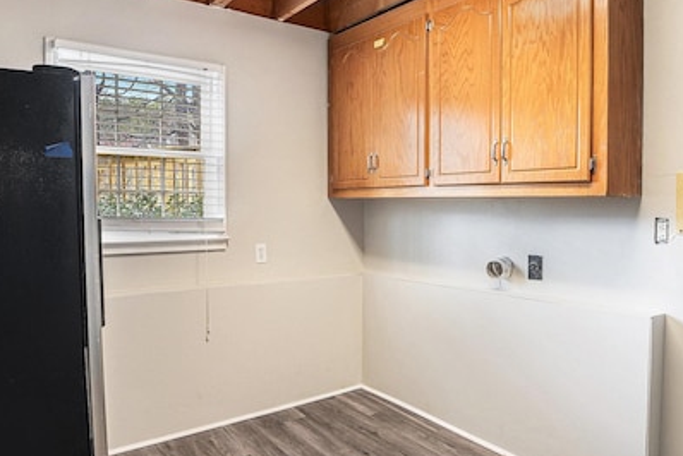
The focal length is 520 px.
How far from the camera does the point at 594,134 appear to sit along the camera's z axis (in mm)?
2163

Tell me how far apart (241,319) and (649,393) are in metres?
2.20

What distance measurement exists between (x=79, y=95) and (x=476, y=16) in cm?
193

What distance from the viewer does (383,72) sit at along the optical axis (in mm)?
3214

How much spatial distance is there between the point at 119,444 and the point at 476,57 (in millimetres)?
2792

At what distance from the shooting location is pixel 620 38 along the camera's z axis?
217 cm

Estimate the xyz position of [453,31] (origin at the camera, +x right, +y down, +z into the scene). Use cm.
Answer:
(60, -104, 275)

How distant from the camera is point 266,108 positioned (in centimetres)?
338

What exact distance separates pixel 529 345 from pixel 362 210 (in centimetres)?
160

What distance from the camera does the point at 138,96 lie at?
2920 millimetres

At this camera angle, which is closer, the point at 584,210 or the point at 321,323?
the point at 584,210

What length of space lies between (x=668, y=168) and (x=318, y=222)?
211 cm

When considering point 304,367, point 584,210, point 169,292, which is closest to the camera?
point 584,210

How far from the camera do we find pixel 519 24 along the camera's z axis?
2.42 metres

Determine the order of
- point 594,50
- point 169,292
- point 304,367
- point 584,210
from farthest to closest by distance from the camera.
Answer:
1. point 304,367
2. point 169,292
3. point 584,210
4. point 594,50

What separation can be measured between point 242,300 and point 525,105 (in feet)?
6.53

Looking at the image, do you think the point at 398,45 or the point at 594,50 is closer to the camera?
the point at 594,50

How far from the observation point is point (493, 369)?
287 cm

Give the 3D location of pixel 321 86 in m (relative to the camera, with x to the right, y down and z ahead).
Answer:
(-0.14, -0.99, 3.64)

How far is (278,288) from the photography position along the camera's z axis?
11.2ft

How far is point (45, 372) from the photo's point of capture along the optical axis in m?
1.47

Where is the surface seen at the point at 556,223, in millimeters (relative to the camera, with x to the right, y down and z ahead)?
(1103, -23, 2674)

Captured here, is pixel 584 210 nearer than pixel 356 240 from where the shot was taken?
Yes
